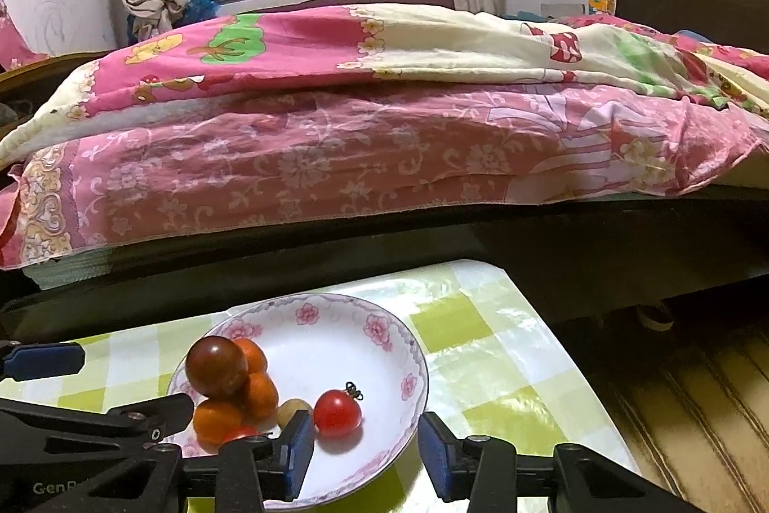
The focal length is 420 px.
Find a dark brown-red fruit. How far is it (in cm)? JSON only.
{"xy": [214, 363], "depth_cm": 24.6}
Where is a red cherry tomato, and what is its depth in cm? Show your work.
Location: (336, 411)
Endpoints: (324, 393), (347, 433)
Size in pixels = √((347 − 324)² + (433 − 393)²) = 46 px
Physical size ≈ 2.9 cm
Depth = focal length × physical size ÷ size in pixels = 420 × 2.9 ÷ 46 = 26.5 cm
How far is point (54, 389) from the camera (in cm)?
30.7
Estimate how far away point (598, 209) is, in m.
0.383
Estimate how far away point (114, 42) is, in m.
1.828
